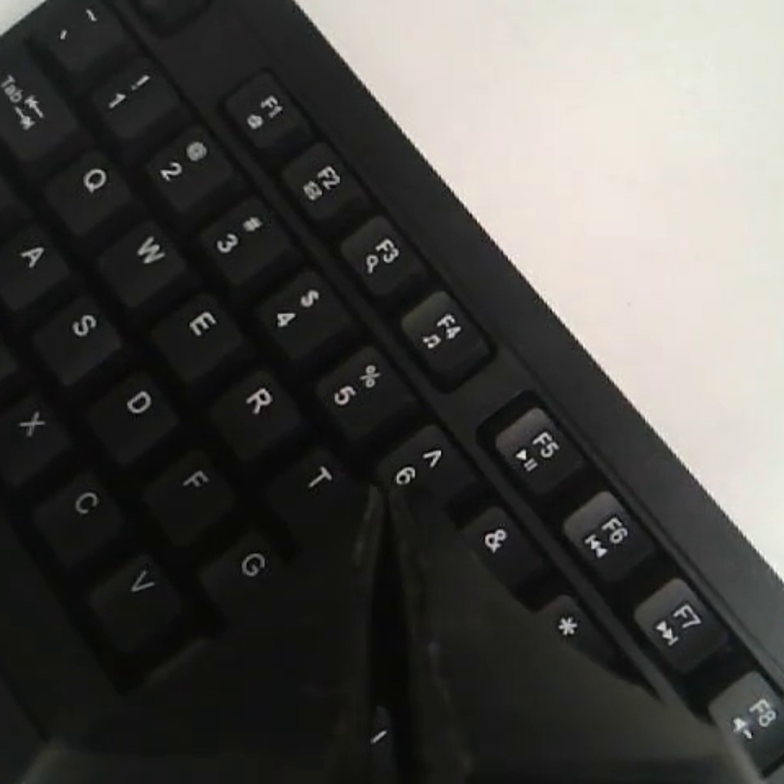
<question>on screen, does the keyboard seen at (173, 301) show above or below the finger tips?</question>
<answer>above</answer>
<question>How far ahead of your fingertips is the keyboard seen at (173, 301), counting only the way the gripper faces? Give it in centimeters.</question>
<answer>5.4 cm</answer>
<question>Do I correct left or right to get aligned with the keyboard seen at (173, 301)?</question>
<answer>left</answer>
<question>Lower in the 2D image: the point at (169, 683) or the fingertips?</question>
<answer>the point at (169, 683)</answer>
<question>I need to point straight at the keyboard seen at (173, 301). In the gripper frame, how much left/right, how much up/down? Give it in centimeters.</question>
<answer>4.1 cm to the left, 2.8 cm up</answer>
